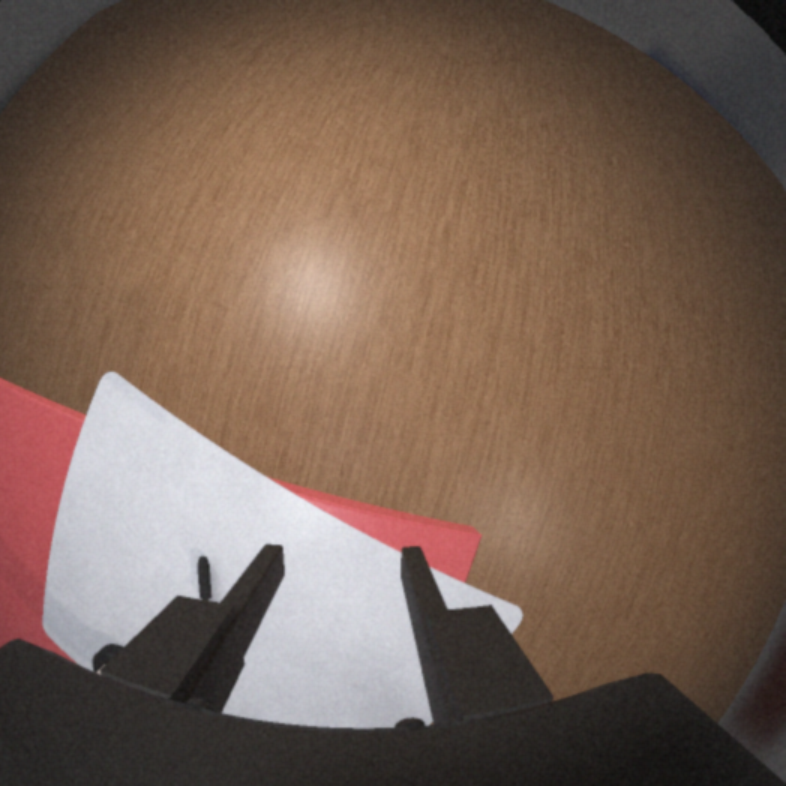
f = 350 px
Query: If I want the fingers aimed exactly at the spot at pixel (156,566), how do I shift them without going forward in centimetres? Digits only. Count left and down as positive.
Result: [16.5, 6.0]
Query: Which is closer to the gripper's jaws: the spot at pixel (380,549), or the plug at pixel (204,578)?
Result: spot at pixel (380,549)
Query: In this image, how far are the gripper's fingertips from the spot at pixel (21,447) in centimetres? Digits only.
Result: 36.5
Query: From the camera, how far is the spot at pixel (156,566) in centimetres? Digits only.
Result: 23.7
